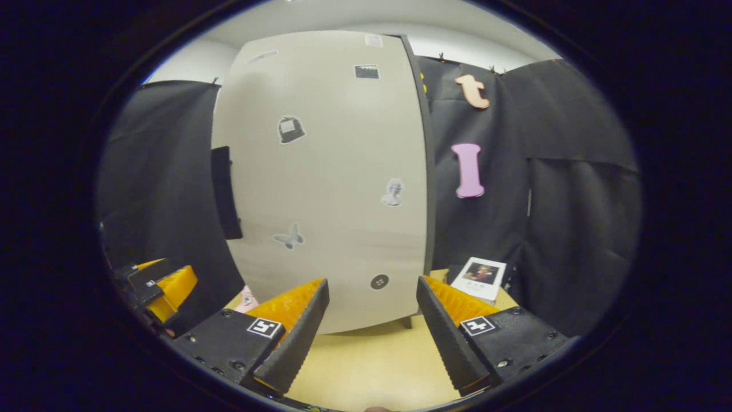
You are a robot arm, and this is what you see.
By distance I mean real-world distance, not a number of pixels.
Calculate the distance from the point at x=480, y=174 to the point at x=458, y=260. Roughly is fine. around 534 mm
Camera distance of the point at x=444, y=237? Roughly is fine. around 876 mm
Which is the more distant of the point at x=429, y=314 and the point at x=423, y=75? the point at x=423, y=75
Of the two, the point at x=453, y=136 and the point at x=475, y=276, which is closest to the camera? the point at x=475, y=276
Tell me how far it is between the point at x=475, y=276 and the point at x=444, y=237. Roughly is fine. around 362 mm
